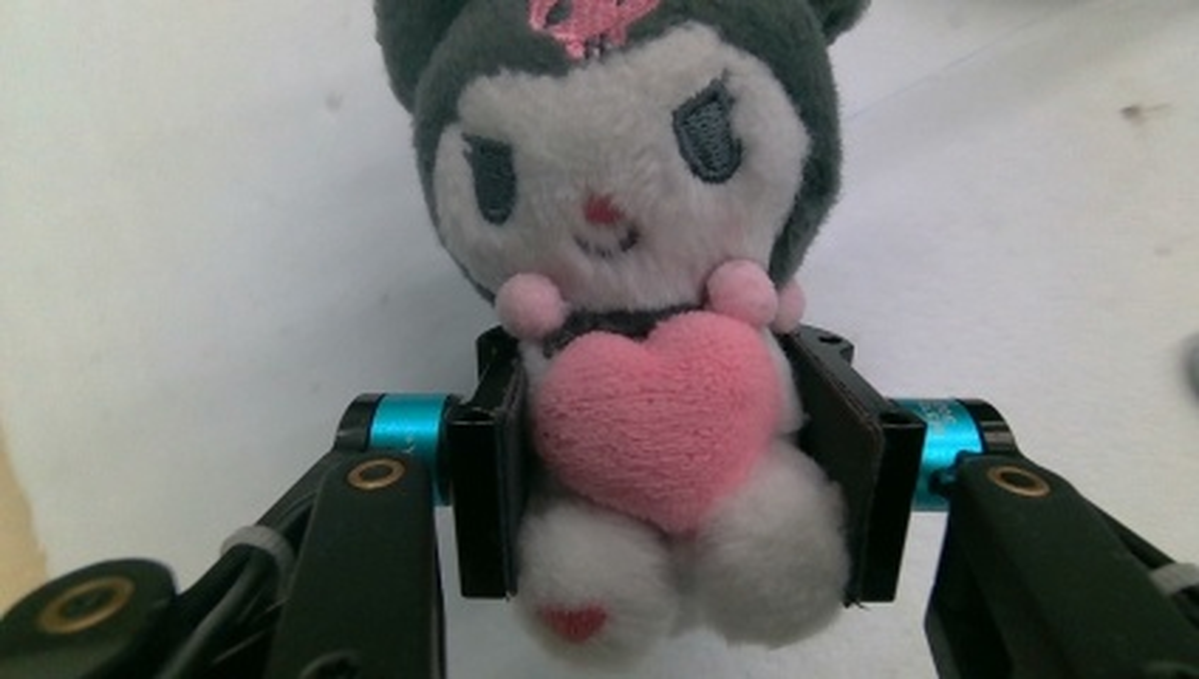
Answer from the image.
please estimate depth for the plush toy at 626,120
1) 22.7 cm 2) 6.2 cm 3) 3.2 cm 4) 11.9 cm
2

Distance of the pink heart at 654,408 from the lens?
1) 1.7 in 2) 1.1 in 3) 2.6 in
3

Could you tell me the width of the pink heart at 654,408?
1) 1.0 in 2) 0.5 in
1

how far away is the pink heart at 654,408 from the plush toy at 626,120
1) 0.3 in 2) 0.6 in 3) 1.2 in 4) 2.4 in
3

